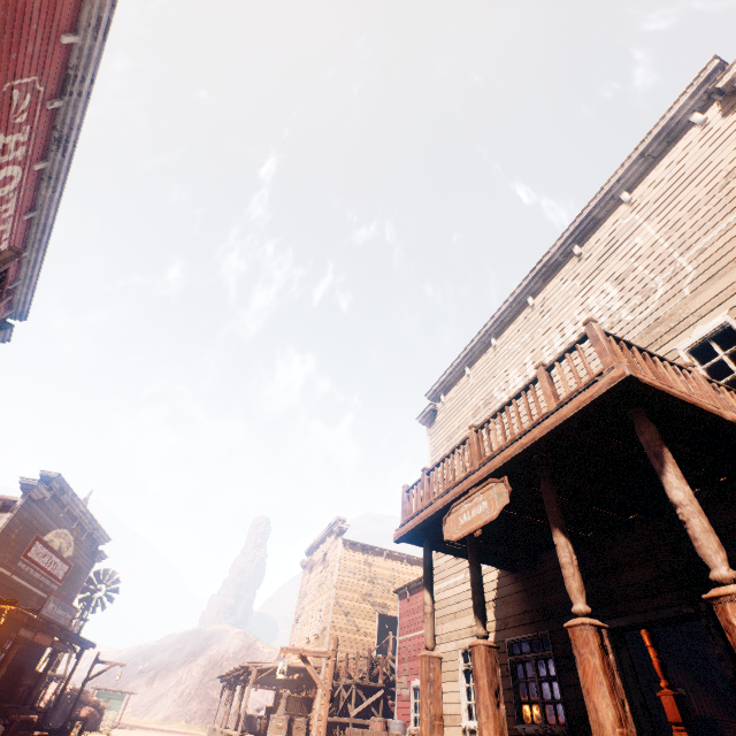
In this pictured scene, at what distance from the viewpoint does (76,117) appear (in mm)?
10070

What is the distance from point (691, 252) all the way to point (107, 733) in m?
39.6

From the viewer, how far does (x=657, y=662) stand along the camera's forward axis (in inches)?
305

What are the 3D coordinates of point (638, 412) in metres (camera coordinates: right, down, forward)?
(3.32, 0.54, 4.51)

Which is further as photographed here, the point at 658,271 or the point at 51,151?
the point at 51,151

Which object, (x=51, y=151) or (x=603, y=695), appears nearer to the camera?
(x=603, y=695)

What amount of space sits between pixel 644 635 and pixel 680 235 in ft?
28.8

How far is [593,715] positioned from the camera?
3.77 metres

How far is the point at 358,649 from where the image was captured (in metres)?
22.3

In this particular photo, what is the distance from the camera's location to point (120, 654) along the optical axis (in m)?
72.2

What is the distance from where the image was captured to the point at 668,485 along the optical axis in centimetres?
388

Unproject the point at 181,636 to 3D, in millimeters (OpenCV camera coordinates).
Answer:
(-37388, 53723, 73625)

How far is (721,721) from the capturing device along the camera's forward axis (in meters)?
10.9

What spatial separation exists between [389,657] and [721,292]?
23457 mm

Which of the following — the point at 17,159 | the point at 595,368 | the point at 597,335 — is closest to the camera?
the point at 597,335

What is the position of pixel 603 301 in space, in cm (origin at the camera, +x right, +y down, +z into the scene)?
(596, -167, 932)

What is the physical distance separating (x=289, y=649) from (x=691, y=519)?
36.0ft

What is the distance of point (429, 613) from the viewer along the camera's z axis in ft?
23.5

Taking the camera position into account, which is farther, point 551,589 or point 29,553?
point 29,553

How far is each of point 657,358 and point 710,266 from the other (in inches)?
137

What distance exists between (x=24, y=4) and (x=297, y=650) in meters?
16.0

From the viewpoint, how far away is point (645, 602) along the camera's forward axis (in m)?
6.17

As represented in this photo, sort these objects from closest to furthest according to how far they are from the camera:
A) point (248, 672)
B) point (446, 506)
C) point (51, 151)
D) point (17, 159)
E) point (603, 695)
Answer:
point (603, 695) < point (446, 506) < point (17, 159) < point (51, 151) < point (248, 672)
